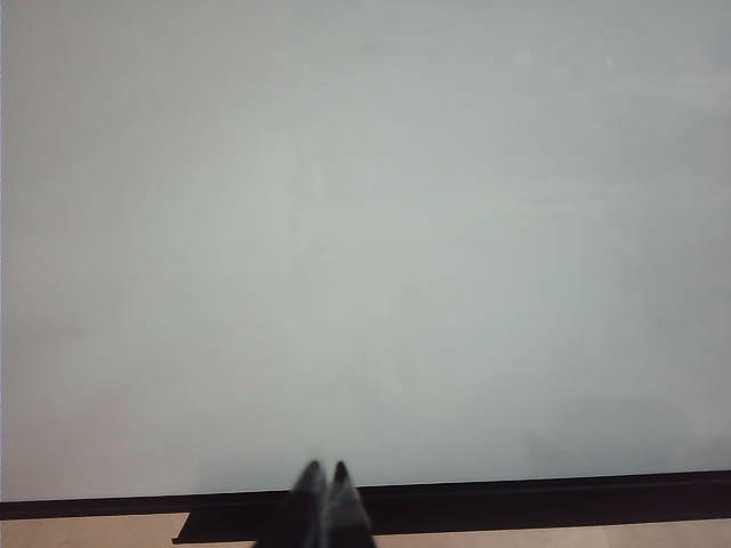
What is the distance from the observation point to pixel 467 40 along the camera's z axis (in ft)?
1.238

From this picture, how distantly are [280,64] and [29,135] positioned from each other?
201 millimetres

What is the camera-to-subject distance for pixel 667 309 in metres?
0.443

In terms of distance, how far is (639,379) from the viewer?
0.464m

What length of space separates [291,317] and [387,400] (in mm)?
115

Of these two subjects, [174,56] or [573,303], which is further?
[573,303]

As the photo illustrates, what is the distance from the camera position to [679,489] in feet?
1.575

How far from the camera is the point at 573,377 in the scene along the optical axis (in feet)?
1.517

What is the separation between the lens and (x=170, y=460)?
0.486 metres

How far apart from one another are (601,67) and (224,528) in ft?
1.624

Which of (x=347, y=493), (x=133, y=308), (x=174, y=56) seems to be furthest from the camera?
(x=133, y=308)

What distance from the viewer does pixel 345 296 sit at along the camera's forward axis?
0.435 metres

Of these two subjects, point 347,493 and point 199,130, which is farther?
point 199,130

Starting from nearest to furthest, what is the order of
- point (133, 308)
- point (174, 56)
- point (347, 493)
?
point (347, 493) → point (174, 56) → point (133, 308)

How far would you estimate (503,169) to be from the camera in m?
0.405

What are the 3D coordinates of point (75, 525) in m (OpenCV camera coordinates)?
(-0.279, 0.234, 0.484)

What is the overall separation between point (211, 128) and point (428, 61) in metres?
0.170

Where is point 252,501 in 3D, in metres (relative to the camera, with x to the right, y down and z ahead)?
(-0.115, 0.213, 0.489)

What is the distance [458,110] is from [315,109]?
107mm

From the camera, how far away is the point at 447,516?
466 millimetres

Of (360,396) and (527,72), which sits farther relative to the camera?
(360,396)

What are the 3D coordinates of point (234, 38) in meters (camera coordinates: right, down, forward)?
(-0.101, -0.171, 0.377)

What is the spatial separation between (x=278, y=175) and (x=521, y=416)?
302mm
